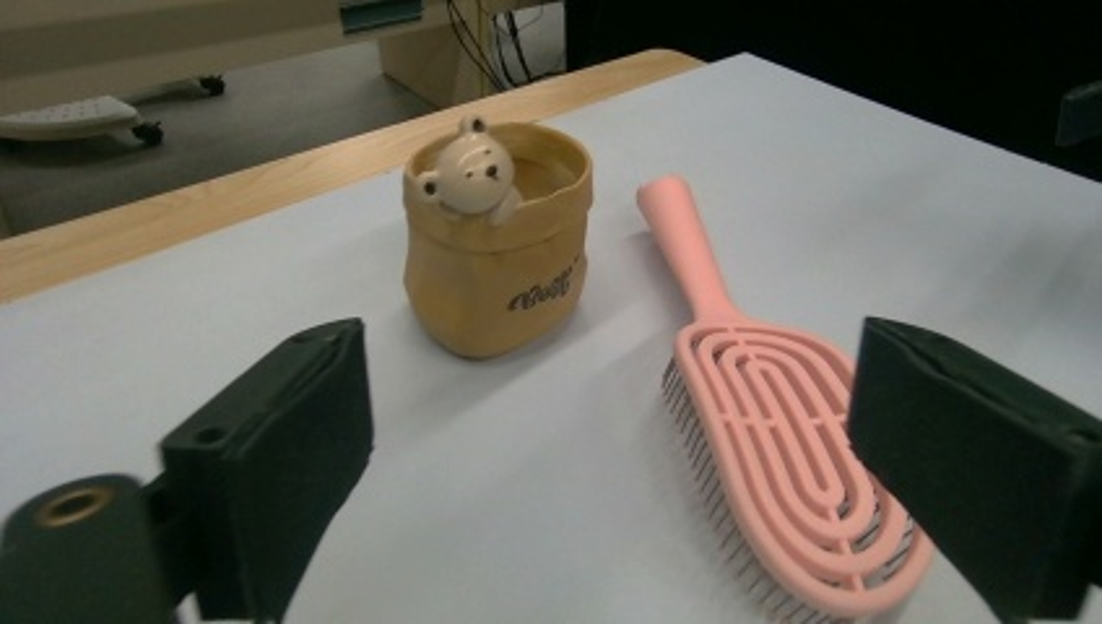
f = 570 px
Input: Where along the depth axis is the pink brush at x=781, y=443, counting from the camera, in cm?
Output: 19.2 centimetres
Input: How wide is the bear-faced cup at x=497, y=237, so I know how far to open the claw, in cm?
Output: 7.4 centimetres
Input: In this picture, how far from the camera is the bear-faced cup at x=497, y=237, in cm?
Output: 21.1 centimetres
